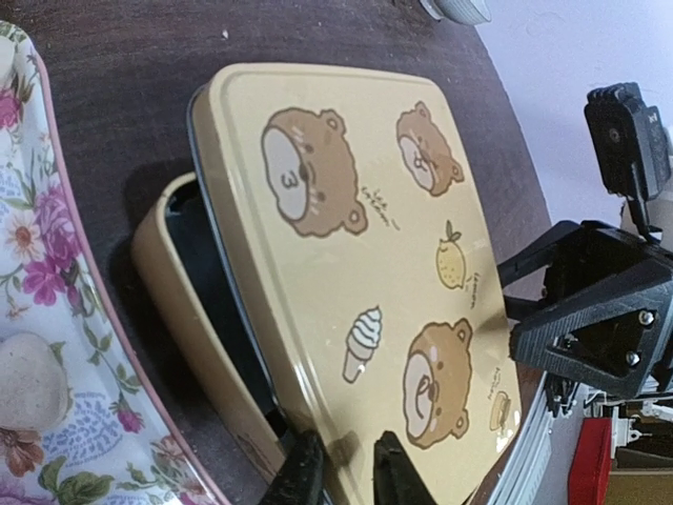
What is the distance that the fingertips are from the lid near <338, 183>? It measures 76 millimetres.
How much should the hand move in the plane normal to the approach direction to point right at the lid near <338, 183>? It's 3 millimetres left and 66 millimetres up.
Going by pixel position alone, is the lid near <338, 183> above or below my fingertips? In the image, the lid near <338, 183> is above the fingertips.
